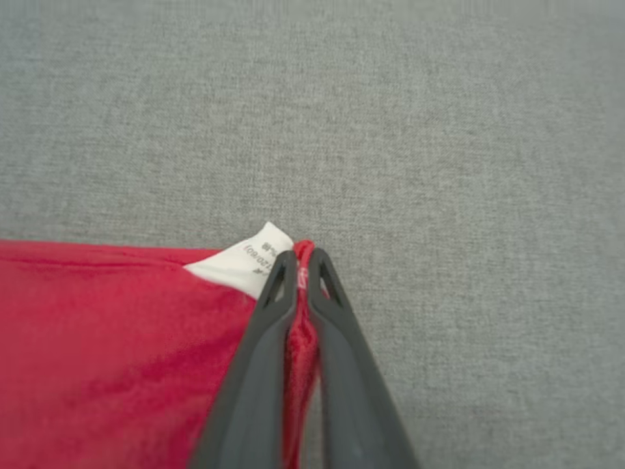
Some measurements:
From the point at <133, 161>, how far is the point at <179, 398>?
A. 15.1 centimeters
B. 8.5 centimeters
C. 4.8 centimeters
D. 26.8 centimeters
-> B. 8.5 centimeters
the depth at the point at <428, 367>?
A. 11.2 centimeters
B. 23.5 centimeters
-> A. 11.2 centimeters
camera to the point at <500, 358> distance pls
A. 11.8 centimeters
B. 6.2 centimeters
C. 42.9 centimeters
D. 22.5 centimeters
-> A. 11.8 centimeters
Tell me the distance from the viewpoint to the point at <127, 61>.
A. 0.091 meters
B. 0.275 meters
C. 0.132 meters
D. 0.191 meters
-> C. 0.132 meters
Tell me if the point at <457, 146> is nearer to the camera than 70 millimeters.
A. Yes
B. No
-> B. No
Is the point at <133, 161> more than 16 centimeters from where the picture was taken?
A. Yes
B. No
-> B. No
